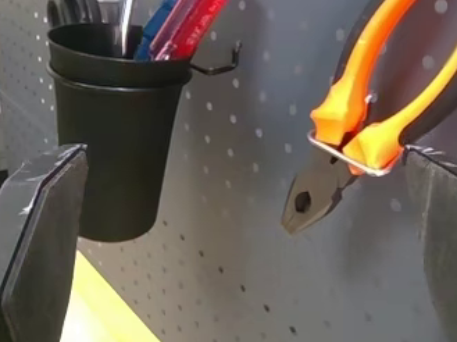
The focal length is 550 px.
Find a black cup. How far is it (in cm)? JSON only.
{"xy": [111, 125], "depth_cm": 30.2}
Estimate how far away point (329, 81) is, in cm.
29.0
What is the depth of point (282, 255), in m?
0.349
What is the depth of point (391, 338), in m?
0.293
